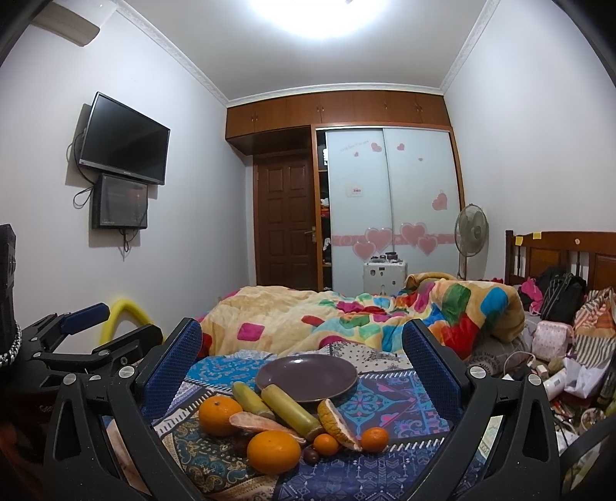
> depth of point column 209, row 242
Around 217 cm
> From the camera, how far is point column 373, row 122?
Around 209 cm
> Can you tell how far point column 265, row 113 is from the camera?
Around 230 cm
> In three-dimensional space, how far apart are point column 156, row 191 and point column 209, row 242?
Around 82 cm
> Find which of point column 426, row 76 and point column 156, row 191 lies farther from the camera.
Point column 426, row 76
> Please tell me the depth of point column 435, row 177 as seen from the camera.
Around 203 cm
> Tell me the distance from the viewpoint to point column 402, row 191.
Around 212 cm
